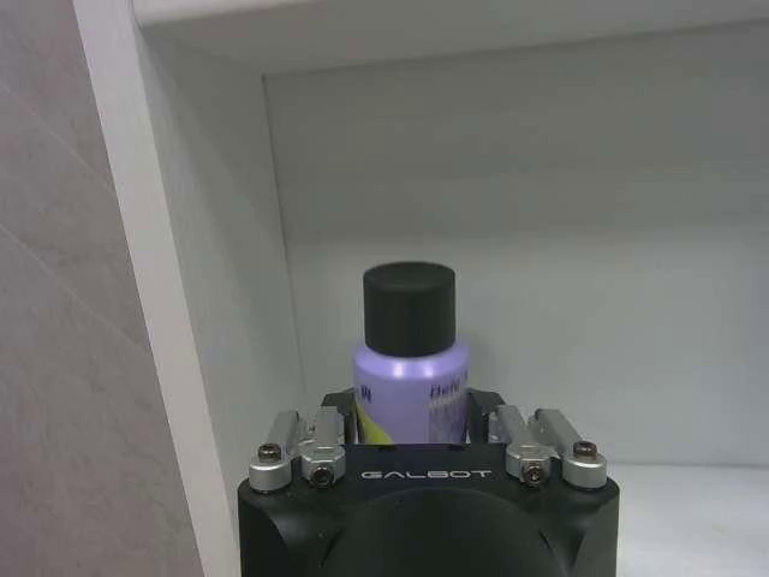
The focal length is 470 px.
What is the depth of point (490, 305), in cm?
22.8
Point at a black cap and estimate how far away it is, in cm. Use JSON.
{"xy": [406, 295], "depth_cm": 16.2}
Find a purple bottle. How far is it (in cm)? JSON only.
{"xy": [410, 367], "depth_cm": 16.5}
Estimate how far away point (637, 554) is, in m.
0.189
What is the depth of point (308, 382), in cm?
24.9
